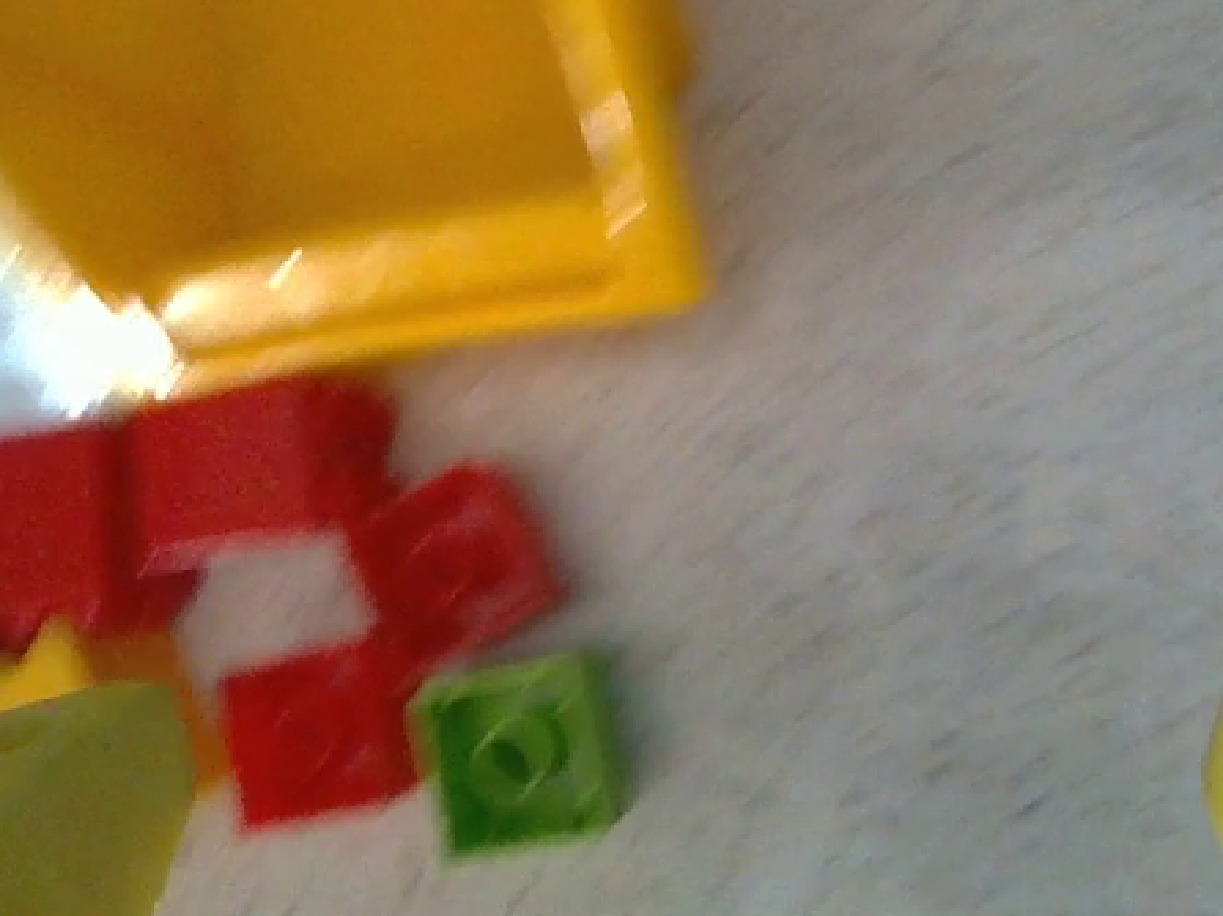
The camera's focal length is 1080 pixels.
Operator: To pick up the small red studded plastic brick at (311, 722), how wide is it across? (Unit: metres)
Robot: 0.036
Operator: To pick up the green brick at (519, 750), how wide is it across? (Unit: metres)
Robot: 0.035
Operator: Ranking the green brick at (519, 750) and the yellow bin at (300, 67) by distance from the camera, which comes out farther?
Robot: yellow bin
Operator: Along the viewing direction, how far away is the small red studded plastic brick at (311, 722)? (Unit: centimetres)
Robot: 20.3
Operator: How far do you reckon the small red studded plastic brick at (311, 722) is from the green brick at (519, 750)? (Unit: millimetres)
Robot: 41
